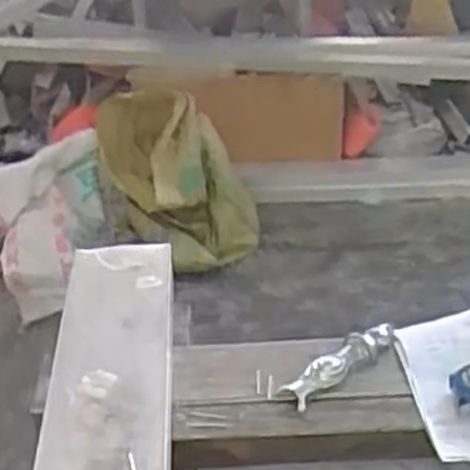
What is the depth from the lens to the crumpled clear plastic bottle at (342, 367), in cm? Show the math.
Opposite edges: (292, 396), (392, 325)
Actual size parallel to the image plane ≈ 17.2 cm
Apparent size = √((392 - 292)² + (396 - 325)²) = 123 px
Focal length ≈ 840 px
Distance = focal length · actual size / apparent size = 840 · 17.2 / 123 = 117.5 cm
